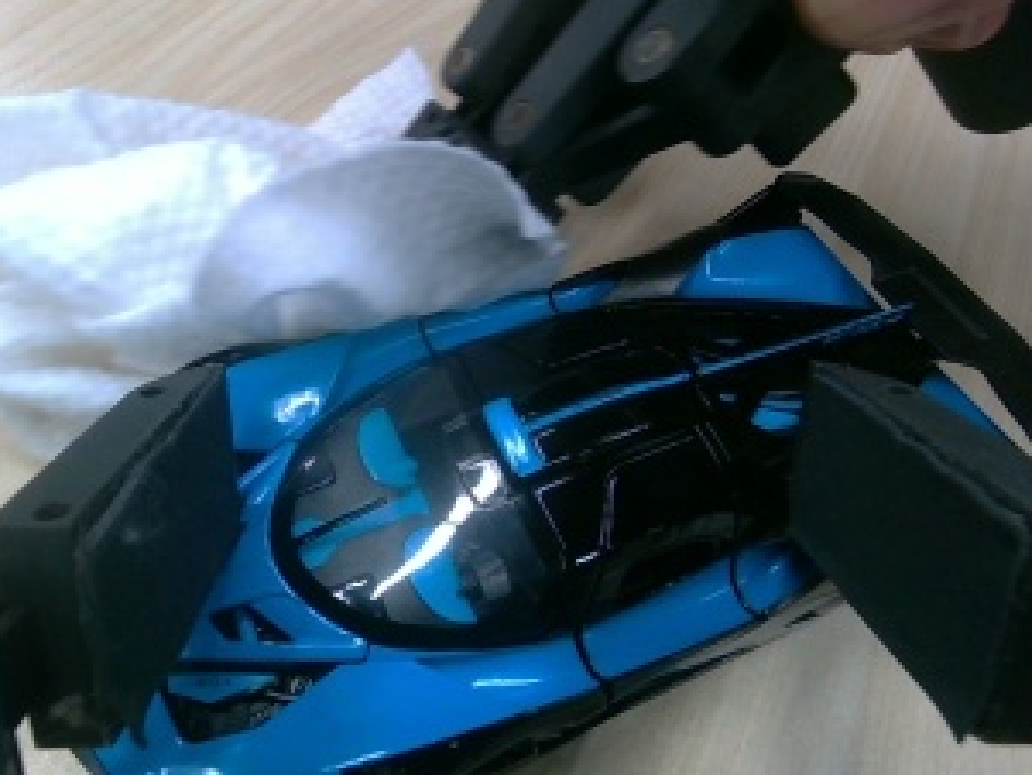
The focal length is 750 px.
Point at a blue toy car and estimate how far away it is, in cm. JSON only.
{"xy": [516, 553], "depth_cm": 9.5}
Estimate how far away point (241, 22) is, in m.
0.210
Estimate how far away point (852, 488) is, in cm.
8.0
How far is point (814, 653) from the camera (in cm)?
12.1
